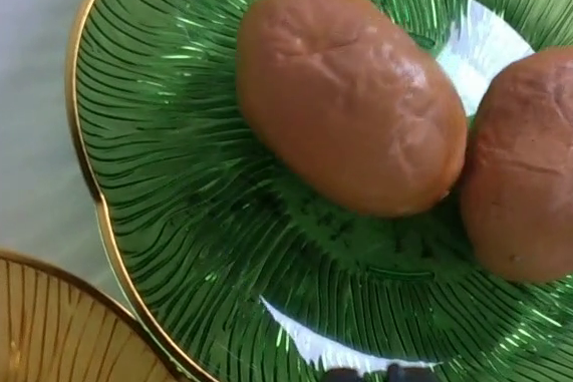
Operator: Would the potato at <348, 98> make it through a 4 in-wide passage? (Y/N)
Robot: Y
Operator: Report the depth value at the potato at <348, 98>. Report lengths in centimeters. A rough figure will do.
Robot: Looks like 26 cm.
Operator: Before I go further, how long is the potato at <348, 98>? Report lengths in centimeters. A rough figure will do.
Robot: It comes to about 8 cm.
